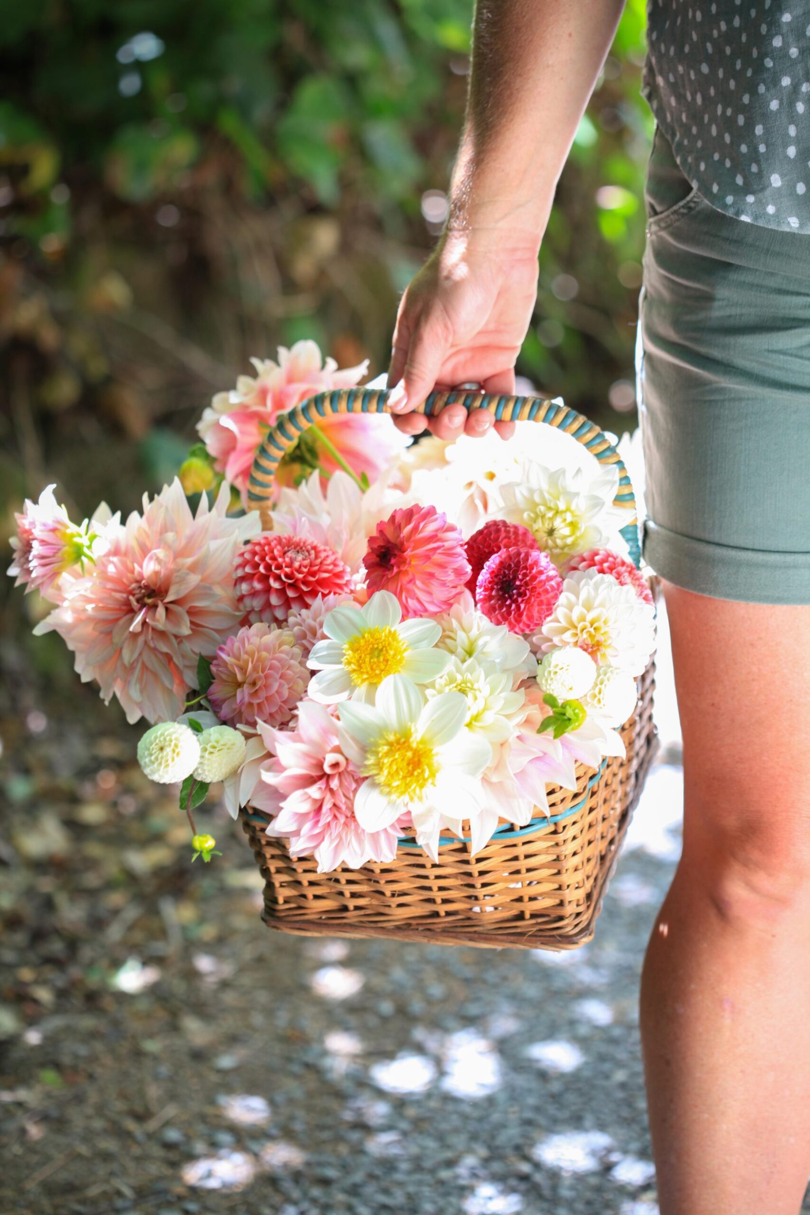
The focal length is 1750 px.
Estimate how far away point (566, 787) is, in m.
1.043
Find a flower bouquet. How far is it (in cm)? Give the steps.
Location: (378, 654)
Opposite edges: (47, 489), (621, 824)
Span in the image = √((621 − 47)² + (824 − 489)²) = 665 px
Real span ≈ 41.6 cm
Distance from the camera = focal length × real span ÷ span in the image = 1750 × 41.6 ÷ 665 = 109.5 cm
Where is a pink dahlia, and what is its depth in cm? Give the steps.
Location: (156, 601)
Opposite edges: (105, 699), (224, 487)
Span in the image = √((224 − 105)² + (699 − 487)²) = 243 px
Real span ≈ 15.7 cm
Distance from the camera = focal length × real span ÷ span in the image = 1750 × 15.7 ÷ 243 = 113.1 cm
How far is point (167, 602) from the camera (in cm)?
111.7
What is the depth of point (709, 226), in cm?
107.1
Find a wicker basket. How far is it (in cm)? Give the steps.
Location: (517, 860)
Opposite edges: (464, 394), (469, 943)
Span in the image = √((469 − 464)² + (943 − 394)²) = 549 px
Real span ≈ 34.8 cm
Distance from the camera = focal length × real span ÷ span in the image = 1750 × 34.8 ÷ 549 = 110.9 cm
